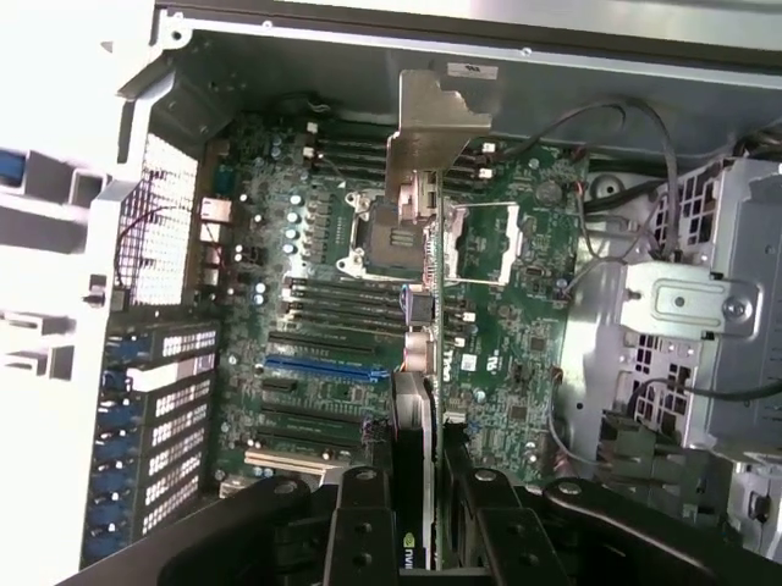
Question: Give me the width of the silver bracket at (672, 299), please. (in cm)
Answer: Roughly 4.8 centimetres.

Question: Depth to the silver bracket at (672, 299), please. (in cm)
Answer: Roughly 30.9 centimetres.

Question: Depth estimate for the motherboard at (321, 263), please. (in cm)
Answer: Roughly 40.2 centimetres.

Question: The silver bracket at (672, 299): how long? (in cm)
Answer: Roughly 8.7 centimetres.

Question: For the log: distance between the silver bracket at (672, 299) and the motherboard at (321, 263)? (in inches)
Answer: Roughly 10.2 inches.

